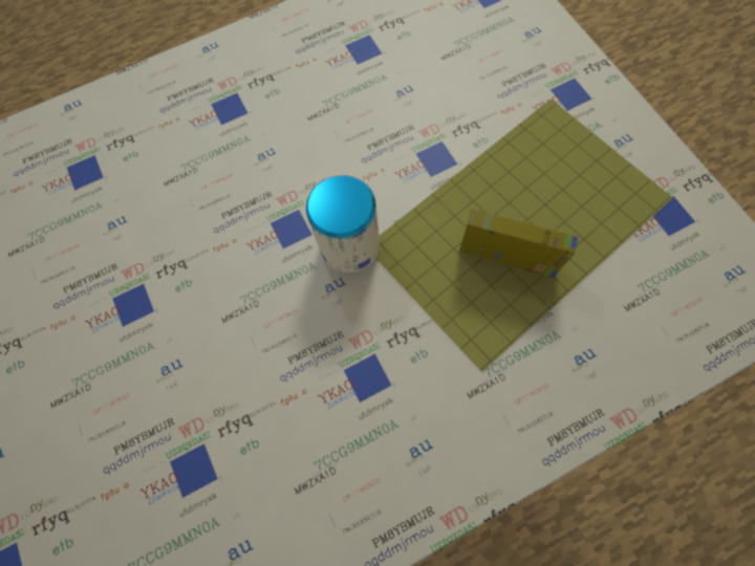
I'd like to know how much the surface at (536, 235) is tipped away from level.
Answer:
0 deg
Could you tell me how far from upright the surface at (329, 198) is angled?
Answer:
90 deg
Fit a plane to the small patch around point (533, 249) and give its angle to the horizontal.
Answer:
90 deg
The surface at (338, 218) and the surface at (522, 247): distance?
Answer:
21 centimeters
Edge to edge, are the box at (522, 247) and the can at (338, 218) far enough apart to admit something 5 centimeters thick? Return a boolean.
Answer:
true
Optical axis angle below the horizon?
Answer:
71 deg
